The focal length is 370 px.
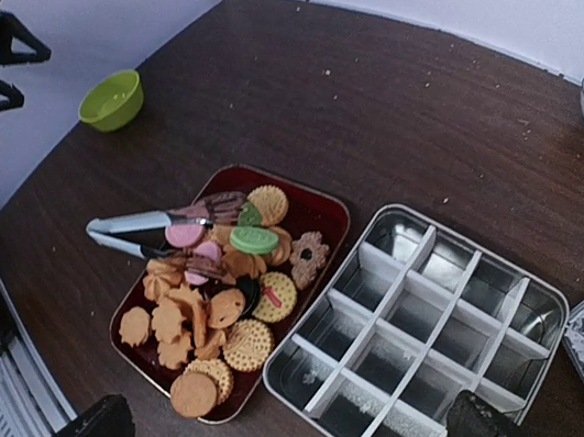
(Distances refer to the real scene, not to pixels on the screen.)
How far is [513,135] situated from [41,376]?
0.625 m

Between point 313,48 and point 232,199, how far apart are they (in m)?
0.301

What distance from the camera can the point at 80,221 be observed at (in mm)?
451

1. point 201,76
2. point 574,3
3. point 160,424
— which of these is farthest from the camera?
point 201,76

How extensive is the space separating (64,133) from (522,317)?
77.4cm

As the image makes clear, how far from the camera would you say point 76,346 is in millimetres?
356

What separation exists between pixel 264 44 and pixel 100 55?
0.325 metres

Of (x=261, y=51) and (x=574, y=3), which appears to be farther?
(x=261, y=51)

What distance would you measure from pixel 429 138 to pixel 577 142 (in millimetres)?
196

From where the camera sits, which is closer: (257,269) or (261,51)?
(257,269)

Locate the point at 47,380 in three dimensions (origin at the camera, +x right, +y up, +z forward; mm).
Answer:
(-282, -188, 340)

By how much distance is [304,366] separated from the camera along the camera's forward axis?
0.952ft

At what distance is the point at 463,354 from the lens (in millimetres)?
276

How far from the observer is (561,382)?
0.801 feet

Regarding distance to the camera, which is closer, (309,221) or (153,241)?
(309,221)

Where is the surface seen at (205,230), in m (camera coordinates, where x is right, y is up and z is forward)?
(-0.088, -0.012, 0.374)

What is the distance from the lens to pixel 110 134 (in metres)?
0.532

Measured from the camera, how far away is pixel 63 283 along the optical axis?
0.404m

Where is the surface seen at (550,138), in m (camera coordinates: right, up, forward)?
(0.309, 0.095, 0.366)

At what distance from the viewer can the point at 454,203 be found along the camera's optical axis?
1.159 ft

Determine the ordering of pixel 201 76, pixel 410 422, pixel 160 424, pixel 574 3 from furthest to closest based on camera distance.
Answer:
pixel 201 76, pixel 574 3, pixel 160 424, pixel 410 422

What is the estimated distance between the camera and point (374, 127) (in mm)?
424

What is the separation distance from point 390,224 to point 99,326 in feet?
1.064
